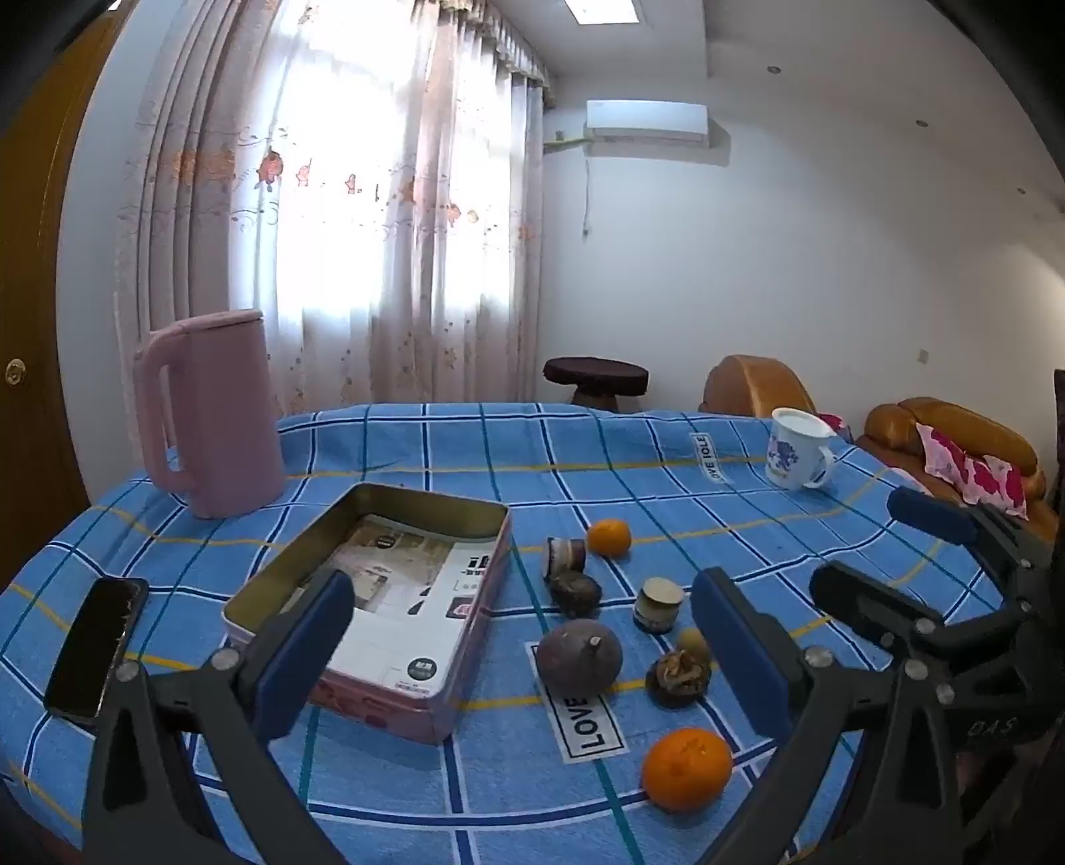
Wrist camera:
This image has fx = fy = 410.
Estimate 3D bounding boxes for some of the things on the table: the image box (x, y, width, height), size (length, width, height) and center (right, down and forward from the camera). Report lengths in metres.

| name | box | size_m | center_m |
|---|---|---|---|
| small cylindrical food piece | [633, 577, 51, 57] | [0.032, 0.029, 0.027] | [0.091, 0.126, 0.268] |

